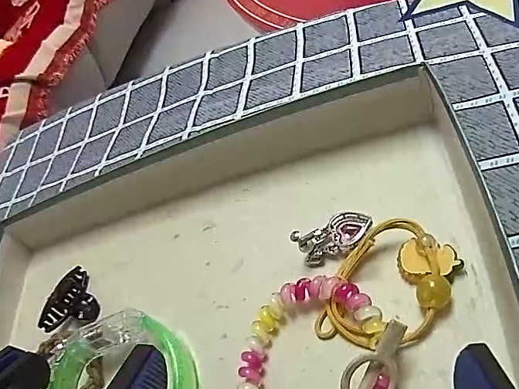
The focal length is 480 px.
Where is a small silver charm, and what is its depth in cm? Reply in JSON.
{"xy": [344, 230], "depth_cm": 20.4}
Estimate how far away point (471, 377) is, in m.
0.10
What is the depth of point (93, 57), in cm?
125.1
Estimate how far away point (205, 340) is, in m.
0.20
